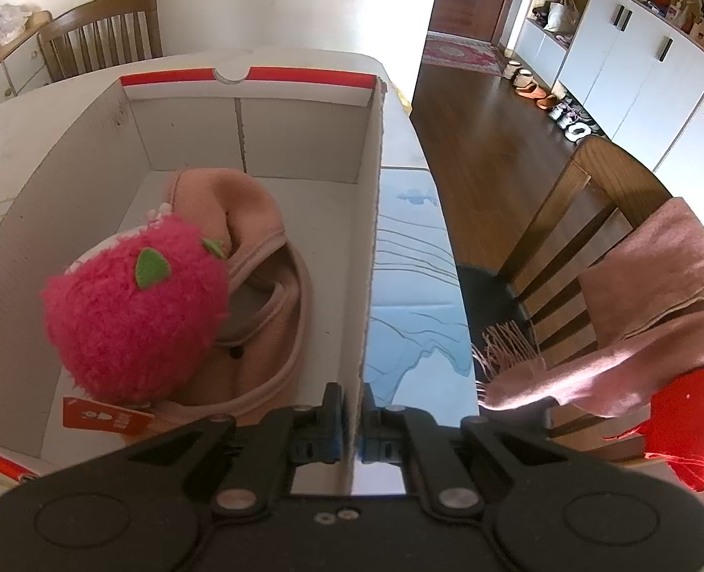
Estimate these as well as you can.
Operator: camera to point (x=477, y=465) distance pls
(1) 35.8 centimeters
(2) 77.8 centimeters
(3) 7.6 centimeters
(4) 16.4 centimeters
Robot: (3) 7.6 centimeters
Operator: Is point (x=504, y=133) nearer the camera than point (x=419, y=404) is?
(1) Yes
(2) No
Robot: (2) No
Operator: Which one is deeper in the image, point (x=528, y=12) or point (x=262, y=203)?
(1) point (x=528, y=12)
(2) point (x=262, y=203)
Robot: (1) point (x=528, y=12)
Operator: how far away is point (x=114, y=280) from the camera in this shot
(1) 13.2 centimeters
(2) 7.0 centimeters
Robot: (1) 13.2 centimeters
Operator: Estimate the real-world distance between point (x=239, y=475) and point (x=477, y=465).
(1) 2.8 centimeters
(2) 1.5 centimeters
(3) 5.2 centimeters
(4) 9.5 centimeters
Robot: (3) 5.2 centimeters
